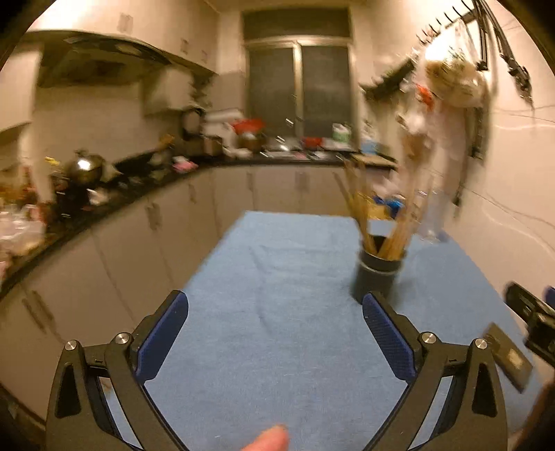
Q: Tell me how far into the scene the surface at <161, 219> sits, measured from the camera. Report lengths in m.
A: 1.085 m.
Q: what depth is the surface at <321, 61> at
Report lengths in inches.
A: 63.2 in.
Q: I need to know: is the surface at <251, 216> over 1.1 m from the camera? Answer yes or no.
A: No.
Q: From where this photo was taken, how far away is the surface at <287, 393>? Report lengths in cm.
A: 20.2 cm.
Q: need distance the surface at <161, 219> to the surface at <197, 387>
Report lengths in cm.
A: 106.9 cm.
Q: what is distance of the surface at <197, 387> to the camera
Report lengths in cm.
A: 20.2 cm.
